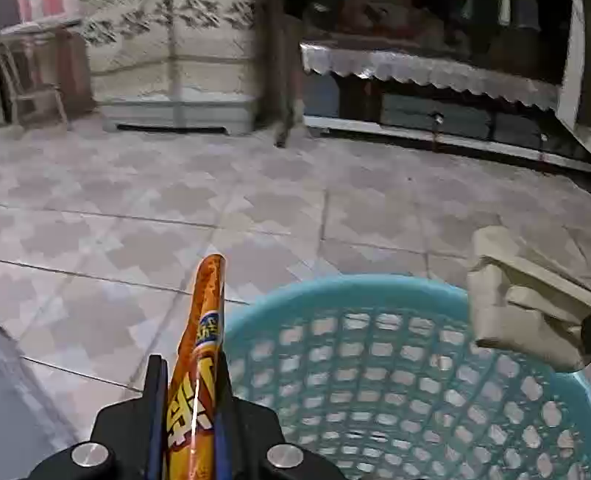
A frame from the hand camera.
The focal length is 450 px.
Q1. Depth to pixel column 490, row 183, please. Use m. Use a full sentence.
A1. The picture puts pixel column 490, row 183 at a depth of 1.68m.

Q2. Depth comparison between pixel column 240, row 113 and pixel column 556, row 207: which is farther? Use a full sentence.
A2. Of the pair pixel column 240, row 113 and pixel column 556, row 207, the one farther out is pixel column 240, row 113.

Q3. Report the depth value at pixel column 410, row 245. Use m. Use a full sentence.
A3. Judging by eye, pixel column 410, row 245 is 1.26m from the camera.

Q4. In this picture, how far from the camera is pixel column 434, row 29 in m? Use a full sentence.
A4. The distance from the camera to pixel column 434, row 29 is 1.91m.

